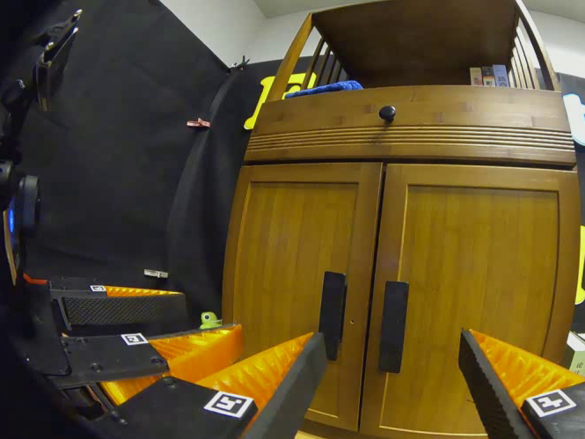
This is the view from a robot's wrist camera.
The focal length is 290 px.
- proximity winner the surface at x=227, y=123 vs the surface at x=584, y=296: The surface at x=584, y=296.
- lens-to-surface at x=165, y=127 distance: 1.03 m.
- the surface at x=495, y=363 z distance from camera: 0.08 m.
